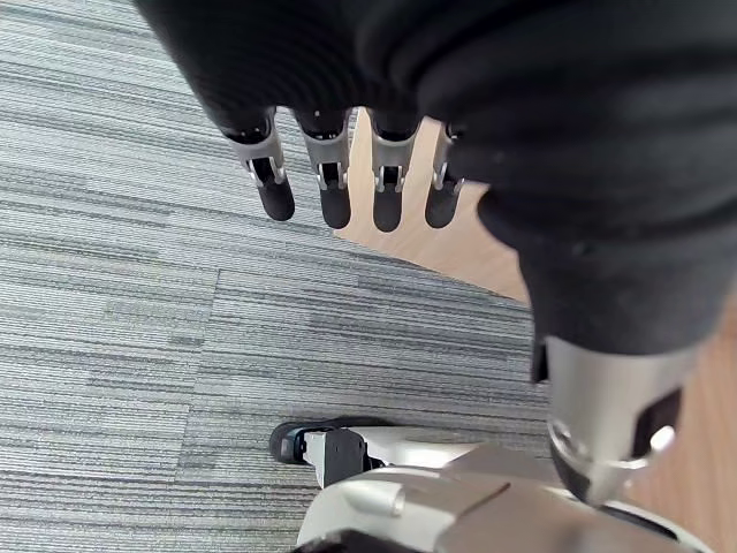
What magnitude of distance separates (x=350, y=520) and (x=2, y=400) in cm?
61.1

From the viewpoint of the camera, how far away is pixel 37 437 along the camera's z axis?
455 mm

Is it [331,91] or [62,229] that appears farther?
[62,229]

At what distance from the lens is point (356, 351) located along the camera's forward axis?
22.25 inches

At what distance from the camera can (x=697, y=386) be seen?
0.598 meters

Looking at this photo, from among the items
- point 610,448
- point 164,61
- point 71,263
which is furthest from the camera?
point 164,61

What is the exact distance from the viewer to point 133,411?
1.589 ft

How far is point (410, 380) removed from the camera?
572 mm

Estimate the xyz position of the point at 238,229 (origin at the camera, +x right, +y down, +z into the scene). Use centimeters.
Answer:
(-23.1, -9.4, 57.7)

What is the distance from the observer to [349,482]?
11.6 centimetres

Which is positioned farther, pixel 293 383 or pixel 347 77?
pixel 293 383

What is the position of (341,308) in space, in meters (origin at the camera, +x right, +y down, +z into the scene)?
(-0.063, 0.034, 0.578)

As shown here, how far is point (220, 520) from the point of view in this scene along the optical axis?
0.473m

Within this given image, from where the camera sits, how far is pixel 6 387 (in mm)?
461

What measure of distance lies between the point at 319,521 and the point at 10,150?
0.755m

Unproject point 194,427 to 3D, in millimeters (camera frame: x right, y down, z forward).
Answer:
(-260, 197, 494)

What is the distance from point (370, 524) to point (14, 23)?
0.971 metres

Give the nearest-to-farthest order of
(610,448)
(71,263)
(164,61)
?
(610,448), (71,263), (164,61)

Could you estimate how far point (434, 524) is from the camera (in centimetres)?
8.7

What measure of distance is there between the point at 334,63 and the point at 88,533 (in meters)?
0.632

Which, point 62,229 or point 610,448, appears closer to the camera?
point 610,448

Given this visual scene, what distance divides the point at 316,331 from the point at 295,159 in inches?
12.28

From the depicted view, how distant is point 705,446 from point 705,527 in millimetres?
121
